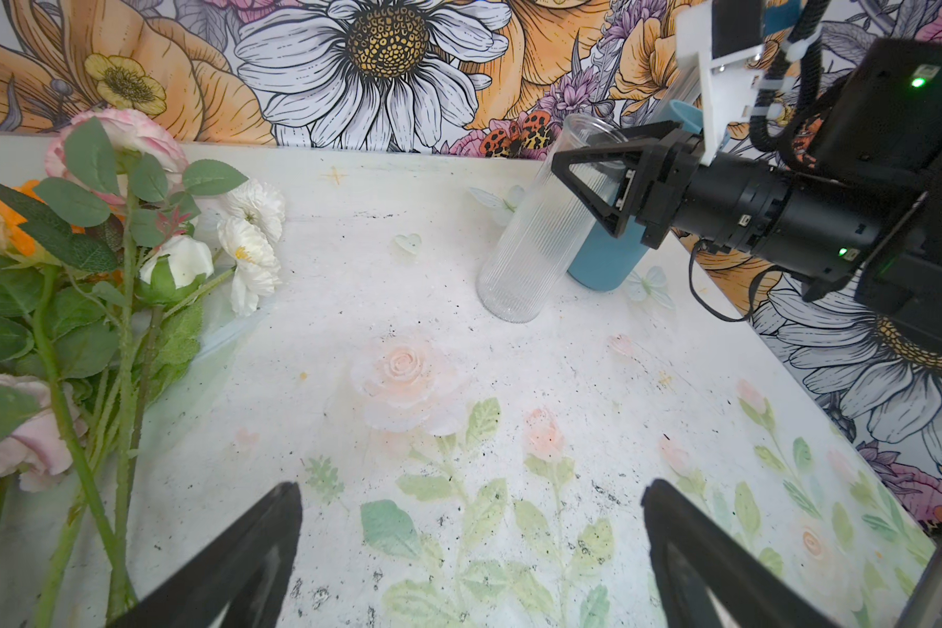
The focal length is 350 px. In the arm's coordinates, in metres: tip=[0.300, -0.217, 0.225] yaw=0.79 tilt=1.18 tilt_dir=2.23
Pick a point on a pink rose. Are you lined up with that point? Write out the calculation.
Pink rose: at (408, 382)
Spot straight below the gripper: (379, 577)
Gap right in the image ≈ 0.004 m
Gap up in the image ≈ 0.139 m
Image right, in the arm's axes = (cos(yaw), sin(yaw)) = (cos(0.79), sin(0.79)) = (0.704, 0.710)
Image up, in the arm's axes = (-sin(yaw), cos(yaw)) = (-0.710, 0.704)
Move = gap right × image right + gap up × image up = 0.004 × (0.704, 0.710) + 0.139 × (-0.710, 0.704) = (-0.096, 0.101) m
Goal = tip + move = (0.300, -0.217) + (-0.096, 0.101) = (0.204, -0.116) m
Length of the move = √((-0.096)² + 0.101²) = 0.139 m
Lined up (within 0.02 m)? 0.139 ≥ 0.02, so no
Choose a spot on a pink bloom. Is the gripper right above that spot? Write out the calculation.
Pink bloom: at (544, 437)
Spot straight below the gripper: (379, 577)
Gap right in the image ≈ 0.143 m
Gap up in the image ≈ 0.105 m
Image right, in the arm's axes = (cos(yaw), sin(yaw)) = (cos(0.79), sin(0.79)) = (0.704, 0.710)
Image up, in the arm's axes = (-sin(yaw), cos(yaw)) = (-0.710, 0.704)
Move = gap right × image right + gap up × image up = 0.143 × (0.704, 0.710) + 0.105 × (-0.710, 0.704) = (0.026, 0.175) m
Goal = tip + move = (0.300, -0.217) + (0.026, 0.175) = (0.326, -0.042) m
Length of the move = √(0.026² + 0.175²) = 0.177 m
Lined up (within 0.02 m)? 0.177 ≥ 0.02, so no
